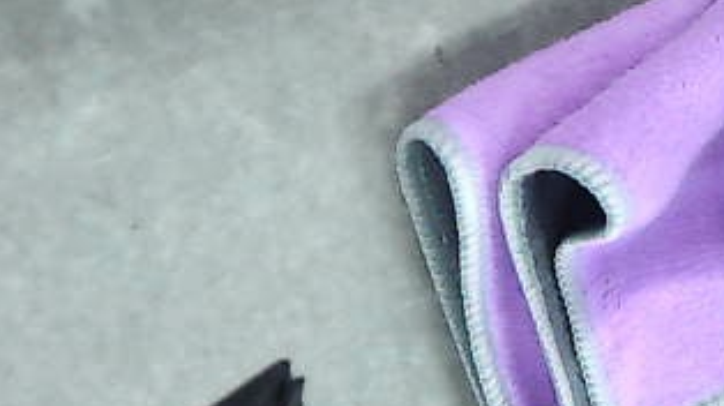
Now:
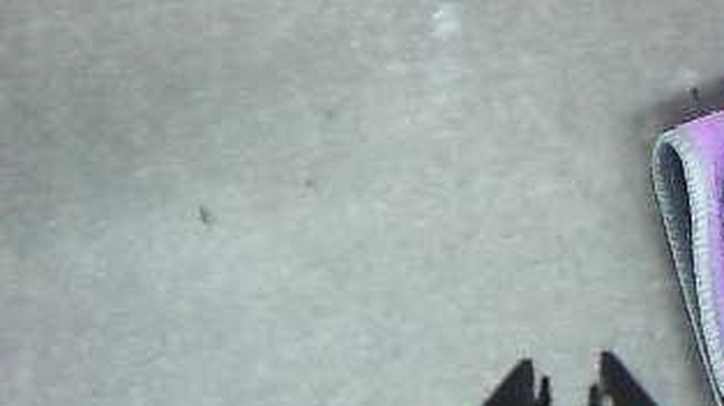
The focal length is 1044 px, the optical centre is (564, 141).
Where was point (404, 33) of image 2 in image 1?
[17, 15]
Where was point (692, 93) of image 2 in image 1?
[437, 54]
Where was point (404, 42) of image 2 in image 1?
[19, 29]
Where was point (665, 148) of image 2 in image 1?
[417, 146]
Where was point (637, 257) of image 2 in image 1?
[384, 275]
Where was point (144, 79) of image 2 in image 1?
out of view
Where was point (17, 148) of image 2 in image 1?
out of view
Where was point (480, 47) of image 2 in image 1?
[142, 23]
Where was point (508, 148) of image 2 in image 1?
[200, 164]
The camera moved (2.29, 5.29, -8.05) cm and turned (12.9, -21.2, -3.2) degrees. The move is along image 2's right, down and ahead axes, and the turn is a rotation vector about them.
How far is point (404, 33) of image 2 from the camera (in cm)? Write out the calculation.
In image 1: (17, 15)
Lens distortion: small
With the camera's turn undone = (17, 15) rotated by (-12.9, 21.2, 3.2) degrees = (449, 237)
Parallax in y = 237 - 33 = 204 px
Pixels from centre = 237 - 141 = 96 px
Depth = (focal length · move down - pixels from centre · move ahead) / parallax = (1044 · 5.29 - 96 · (-8.05)) / 204 = (5522.76 - (-772.8)) / 204 = 6295.56 / 204 = 30.9 cm
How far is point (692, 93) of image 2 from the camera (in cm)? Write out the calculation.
In image 1: (437, 54)
Lens distortion: small
With the camera's turn undone = (437, 54) rotated by (-12.9, 21.2, 3.2) degrees = (830, 298)
Parallax in y = 298 - 93 = 205 px
Pixels from centre = 298 - 141 = 157 px
Depth = (focal length · move down - pixels from centre · move ahead) / parallax = (1044 · 5.29 - 157 · (-8.05)) / 205 = (5522.76 - (-1263.85)) / 205 = 6786.61 / 205 = 33.1 cm
